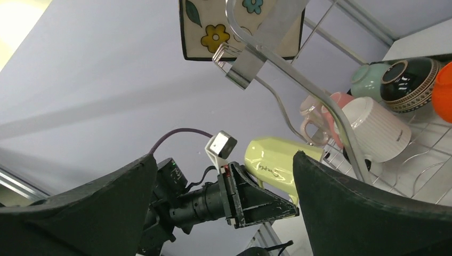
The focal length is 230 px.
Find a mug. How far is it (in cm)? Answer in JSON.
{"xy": [381, 132], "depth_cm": 38.1}
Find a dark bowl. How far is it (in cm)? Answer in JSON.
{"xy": [409, 77], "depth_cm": 41.0}
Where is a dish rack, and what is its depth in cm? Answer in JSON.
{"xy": [414, 177], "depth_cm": 39.6}
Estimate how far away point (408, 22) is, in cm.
66.8
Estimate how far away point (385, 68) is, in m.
0.490
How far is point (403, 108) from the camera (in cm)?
42.9
